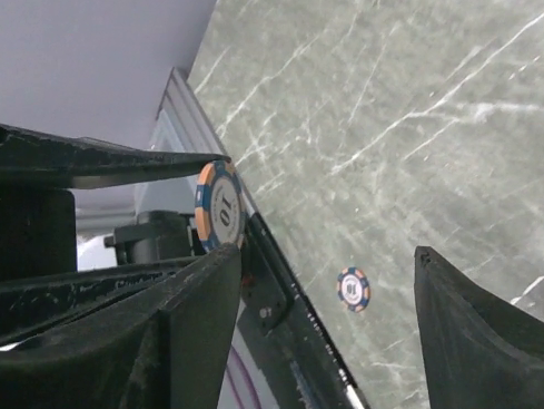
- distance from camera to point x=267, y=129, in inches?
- 21.5 in
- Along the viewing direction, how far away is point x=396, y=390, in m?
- 0.408 m
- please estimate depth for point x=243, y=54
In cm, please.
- 57.9 cm
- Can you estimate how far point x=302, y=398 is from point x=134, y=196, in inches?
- 18.6 in
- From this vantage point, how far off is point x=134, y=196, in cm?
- 84.2 cm
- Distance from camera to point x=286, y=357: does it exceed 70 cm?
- Nope
